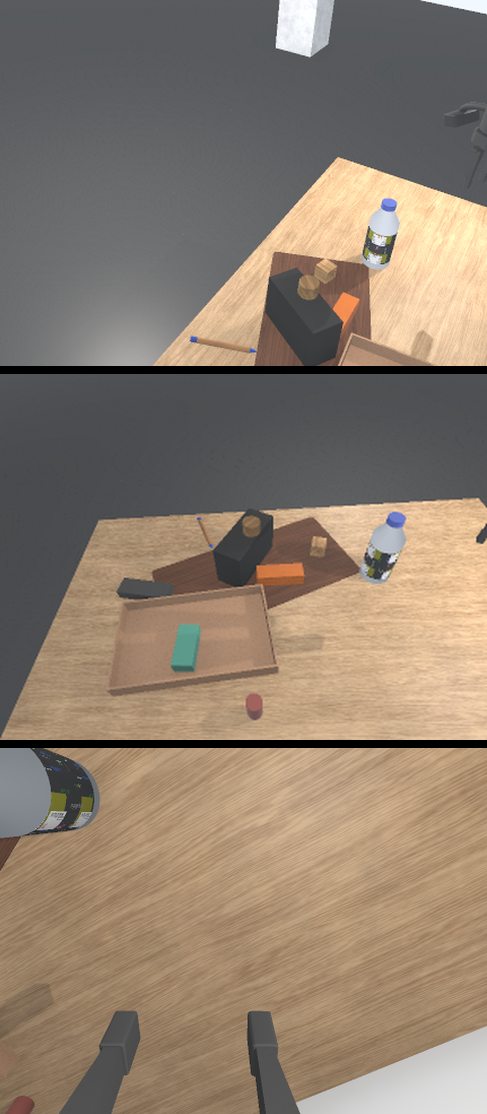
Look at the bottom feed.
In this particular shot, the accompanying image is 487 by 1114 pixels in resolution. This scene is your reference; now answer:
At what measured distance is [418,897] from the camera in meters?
0.343

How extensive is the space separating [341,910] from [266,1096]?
0.930 ft

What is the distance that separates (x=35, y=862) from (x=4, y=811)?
0.475 ft

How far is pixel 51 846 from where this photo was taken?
0.290 meters

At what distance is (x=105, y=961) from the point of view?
0.335m

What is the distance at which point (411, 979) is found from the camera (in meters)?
0.377

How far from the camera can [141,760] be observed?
0.275m

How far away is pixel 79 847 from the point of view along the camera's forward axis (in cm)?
29.3

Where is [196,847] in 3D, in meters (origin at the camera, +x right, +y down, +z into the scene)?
(-0.046, -0.079, 0.305)

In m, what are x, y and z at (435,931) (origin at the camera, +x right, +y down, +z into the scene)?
(0.200, 0.000, 0.359)

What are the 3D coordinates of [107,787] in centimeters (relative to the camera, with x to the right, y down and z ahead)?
(-12.3, -13.0, 27.9)

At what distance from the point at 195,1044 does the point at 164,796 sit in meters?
0.275

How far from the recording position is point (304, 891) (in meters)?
0.330

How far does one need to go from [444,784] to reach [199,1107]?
1.465 feet

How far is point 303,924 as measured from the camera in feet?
1.122

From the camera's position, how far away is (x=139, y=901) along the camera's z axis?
317 mm
